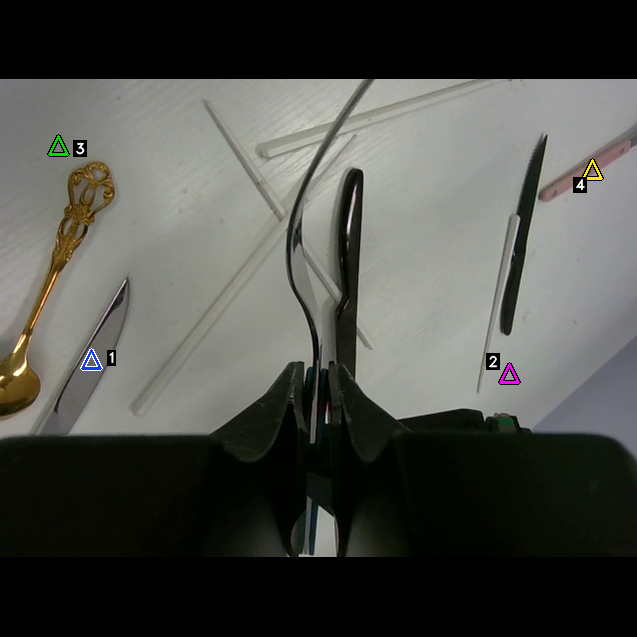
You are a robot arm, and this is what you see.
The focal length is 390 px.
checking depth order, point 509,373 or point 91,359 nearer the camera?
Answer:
point 91,359
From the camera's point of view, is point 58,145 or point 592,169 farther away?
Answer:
point 592,169
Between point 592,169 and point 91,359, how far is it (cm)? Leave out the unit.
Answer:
47
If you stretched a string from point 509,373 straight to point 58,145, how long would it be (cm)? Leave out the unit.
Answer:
52
